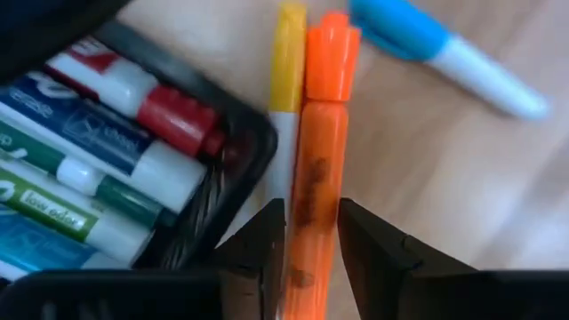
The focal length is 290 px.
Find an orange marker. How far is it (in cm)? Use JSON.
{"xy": [317, 169], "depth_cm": 9.9}
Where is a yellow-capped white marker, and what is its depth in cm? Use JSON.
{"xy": [286, 98], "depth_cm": 9.9}
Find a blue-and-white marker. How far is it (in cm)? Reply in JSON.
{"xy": [453, 49], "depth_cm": 10.2}
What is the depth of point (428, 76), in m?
0.115
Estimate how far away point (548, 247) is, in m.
0.137
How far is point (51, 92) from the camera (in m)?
0.089
